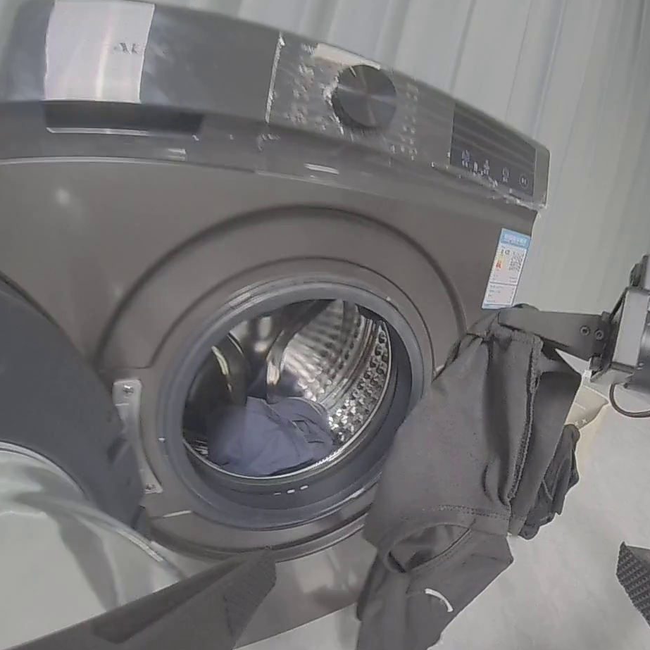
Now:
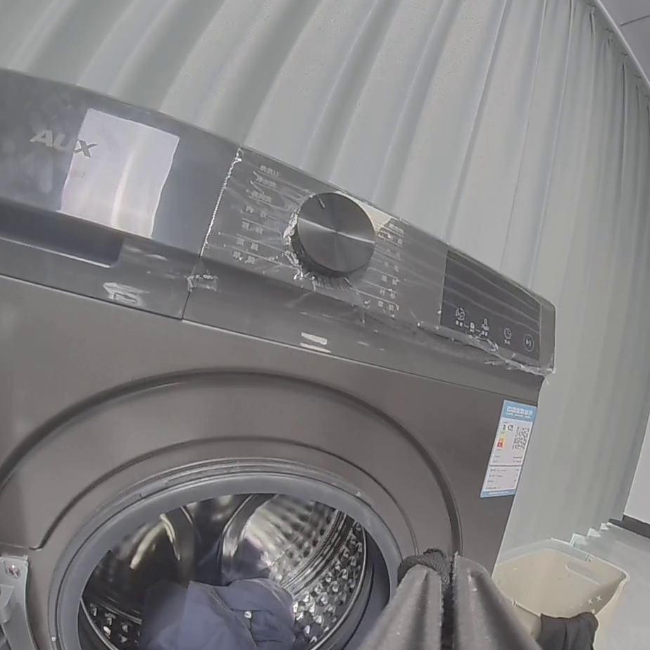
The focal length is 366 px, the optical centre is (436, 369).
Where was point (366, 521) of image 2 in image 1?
[395, 321]
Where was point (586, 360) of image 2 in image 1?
[591, 208]
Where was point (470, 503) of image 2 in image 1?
[474, 313]
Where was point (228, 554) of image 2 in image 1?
[271, 380]
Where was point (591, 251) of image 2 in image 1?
[602, 98]
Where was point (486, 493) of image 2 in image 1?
[486, 305]
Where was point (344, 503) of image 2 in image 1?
[378, 306]
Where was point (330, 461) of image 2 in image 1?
[366, 274]
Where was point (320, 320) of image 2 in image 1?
[357, 164]
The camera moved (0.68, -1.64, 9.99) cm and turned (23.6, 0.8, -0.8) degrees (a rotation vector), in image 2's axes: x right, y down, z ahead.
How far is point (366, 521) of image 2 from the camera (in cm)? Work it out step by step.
In image 1: (395, 321)
Lens distortion: too large to triangulate
Depth by eye ≈ 30.1 cm
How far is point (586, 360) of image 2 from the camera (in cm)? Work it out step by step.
In image 1: (591, 208)
Lens distortion: too large to triangulate
Depth by eye ≈ 158.4 cm
